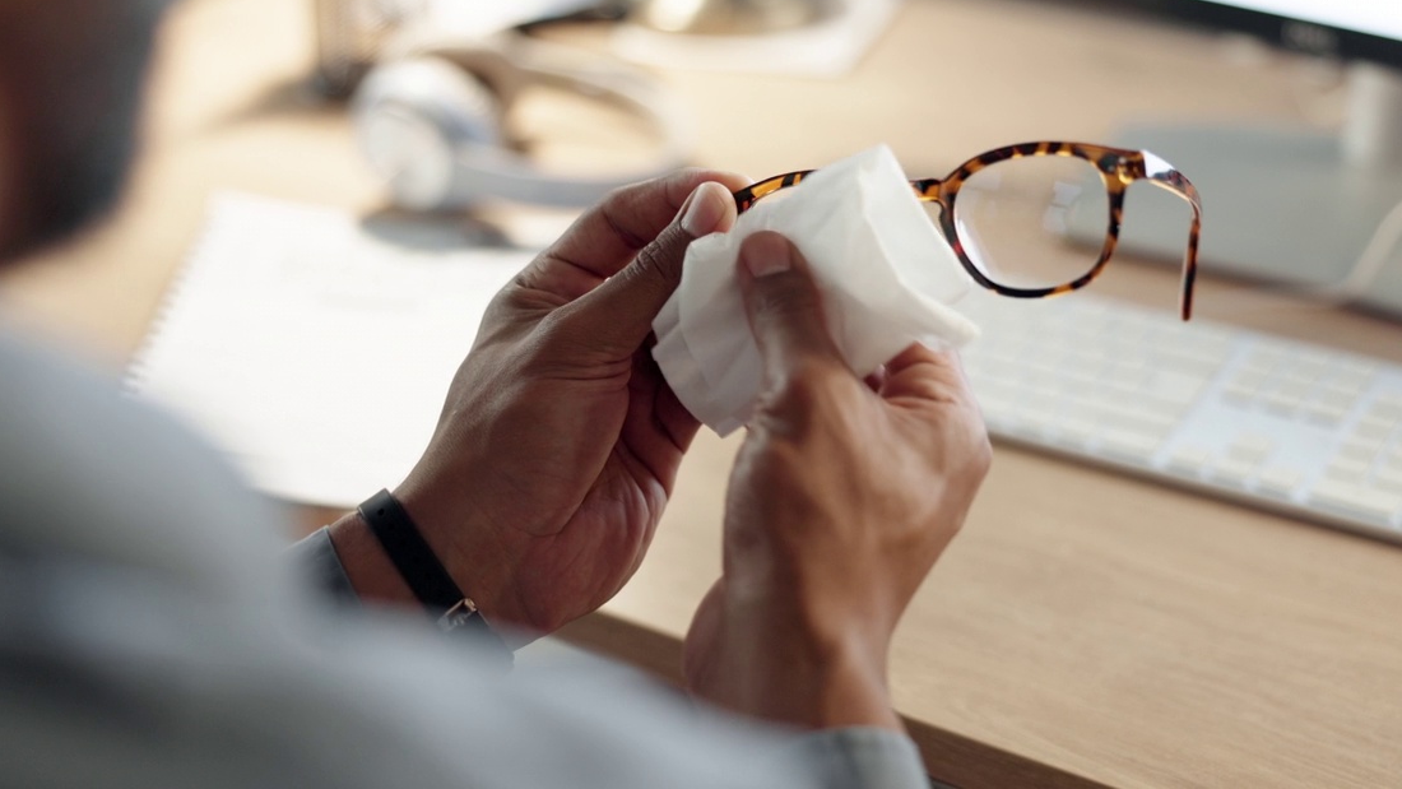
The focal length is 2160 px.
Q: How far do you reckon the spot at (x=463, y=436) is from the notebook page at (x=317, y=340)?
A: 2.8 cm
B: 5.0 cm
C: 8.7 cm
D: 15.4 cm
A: D: 15.4 cm
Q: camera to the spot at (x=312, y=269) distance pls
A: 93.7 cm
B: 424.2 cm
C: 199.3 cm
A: A: 93.7 cm
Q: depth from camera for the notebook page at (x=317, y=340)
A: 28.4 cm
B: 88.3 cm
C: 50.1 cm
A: B: 88.3 cm
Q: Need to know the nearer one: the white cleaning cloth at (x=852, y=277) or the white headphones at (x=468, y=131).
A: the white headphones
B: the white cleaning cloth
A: B: the white cleaning cloth
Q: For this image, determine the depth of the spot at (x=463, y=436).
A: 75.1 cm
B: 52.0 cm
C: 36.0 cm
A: A: 75.1 cm
